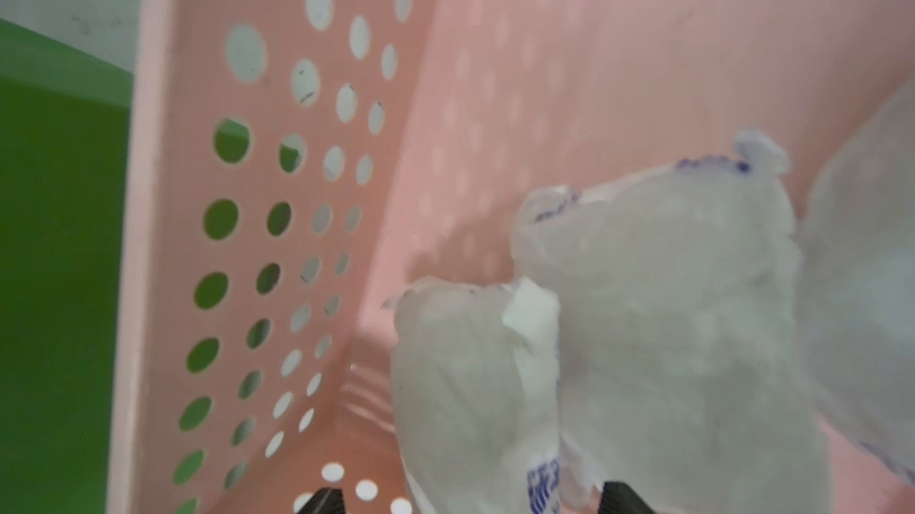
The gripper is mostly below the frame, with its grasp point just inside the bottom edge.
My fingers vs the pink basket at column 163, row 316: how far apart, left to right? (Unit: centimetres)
5.8 centimetres to the left or so.

